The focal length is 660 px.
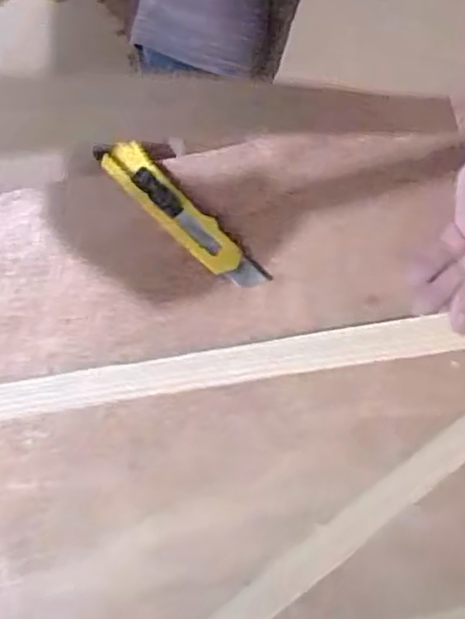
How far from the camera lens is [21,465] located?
1.671ft

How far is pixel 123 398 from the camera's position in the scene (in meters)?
0.497

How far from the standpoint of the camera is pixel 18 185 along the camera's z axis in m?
0.525

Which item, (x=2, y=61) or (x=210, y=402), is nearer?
(x=210, y=402)

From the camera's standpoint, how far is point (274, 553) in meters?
0.472

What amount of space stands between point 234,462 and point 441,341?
16.2 cm

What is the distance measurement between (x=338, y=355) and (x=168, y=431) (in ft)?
0.419

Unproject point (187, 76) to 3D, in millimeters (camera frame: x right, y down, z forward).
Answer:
(-35, -179, 491)

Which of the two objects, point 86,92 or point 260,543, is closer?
point 260,543

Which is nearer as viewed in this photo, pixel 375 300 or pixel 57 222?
pixel 375 300

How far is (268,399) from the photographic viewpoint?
1.576 feet

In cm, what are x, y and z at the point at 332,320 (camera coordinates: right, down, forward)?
(7.1, 0.6, 47.2)

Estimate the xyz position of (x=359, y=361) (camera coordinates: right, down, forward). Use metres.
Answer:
(0.089, 0.033, 0.467)

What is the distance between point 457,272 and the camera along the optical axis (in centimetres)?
44.0

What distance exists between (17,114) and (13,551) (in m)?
0.319

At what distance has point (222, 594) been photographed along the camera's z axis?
1.550ft

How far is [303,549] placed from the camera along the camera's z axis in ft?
1.537

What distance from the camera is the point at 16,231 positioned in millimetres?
519

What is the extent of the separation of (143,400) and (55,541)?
0.102 meters

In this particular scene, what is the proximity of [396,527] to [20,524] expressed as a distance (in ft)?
0.825

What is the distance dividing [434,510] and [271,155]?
26.6cm
